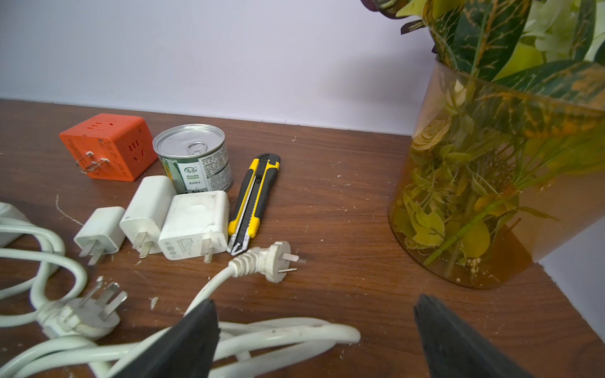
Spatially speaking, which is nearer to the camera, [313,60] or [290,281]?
[290,281]

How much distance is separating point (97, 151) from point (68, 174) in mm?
92

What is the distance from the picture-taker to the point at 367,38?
1.288ft

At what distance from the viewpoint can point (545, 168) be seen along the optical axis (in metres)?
0.137

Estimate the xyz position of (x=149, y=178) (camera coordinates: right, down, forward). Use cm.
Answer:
(-17.3, -1.1, 23.1)

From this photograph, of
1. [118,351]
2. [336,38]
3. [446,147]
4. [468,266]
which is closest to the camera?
[118,351]

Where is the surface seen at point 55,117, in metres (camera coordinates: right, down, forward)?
(-0.504, -0.134, 0.423)

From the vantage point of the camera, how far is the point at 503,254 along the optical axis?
185mm

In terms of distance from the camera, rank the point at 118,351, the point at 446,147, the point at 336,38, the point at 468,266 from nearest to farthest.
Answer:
the point at 118,351 → the point at 446,147 → the point at 468,266 → the point at 336,38

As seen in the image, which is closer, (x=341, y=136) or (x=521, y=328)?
(x=521, y=328)

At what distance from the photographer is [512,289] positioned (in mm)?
221

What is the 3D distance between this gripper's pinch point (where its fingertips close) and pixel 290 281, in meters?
0.119

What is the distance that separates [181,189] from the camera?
10.14 inches

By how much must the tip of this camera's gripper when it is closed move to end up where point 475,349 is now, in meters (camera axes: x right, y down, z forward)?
(0.049, -0.007, -0.033)

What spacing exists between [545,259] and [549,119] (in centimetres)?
22.6

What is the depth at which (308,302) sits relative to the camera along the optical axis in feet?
0.635

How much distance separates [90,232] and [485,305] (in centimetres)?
38.4

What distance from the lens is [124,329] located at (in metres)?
0.168

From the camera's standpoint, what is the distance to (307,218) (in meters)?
0.271

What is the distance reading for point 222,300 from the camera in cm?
18.9

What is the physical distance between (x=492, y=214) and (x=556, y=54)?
10.4 centimetres

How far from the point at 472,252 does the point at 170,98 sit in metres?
0.574

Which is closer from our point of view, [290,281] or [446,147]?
[446,147]

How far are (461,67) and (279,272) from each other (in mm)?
213

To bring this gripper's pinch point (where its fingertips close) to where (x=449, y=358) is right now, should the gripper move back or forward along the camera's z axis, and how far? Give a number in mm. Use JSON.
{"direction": "back", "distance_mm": 21}

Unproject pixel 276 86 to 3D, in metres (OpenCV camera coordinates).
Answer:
(-0.064, -0.202, 0.444)

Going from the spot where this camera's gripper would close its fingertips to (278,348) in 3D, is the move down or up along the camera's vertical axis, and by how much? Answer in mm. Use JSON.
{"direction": "down", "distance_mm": 54}
